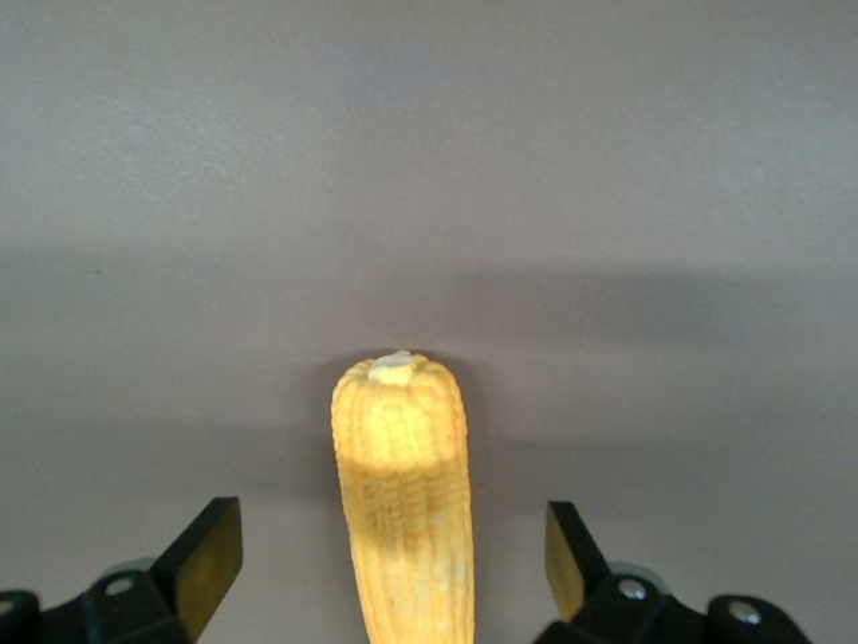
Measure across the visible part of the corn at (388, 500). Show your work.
Actual span ≈ 4.7 cm
Edge pixels: (343, 503), (469, 495)
Apparent span = sqrt((469 - 343)^2 + (503 - 495)^2) = 126 px
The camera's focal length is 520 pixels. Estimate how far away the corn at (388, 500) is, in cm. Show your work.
Distance from the camera = focal length * actual span / apparent span = 520 * 4.7 / 126 = 19.4 cm
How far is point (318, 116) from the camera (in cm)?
19.3
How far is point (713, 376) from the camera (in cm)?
21.3
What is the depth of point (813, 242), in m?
0.201
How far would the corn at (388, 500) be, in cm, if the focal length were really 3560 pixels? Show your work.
Distance from the camera = focal length * actual span / apparent span = 3560 * 4.7 / 126 = 132.8 cm
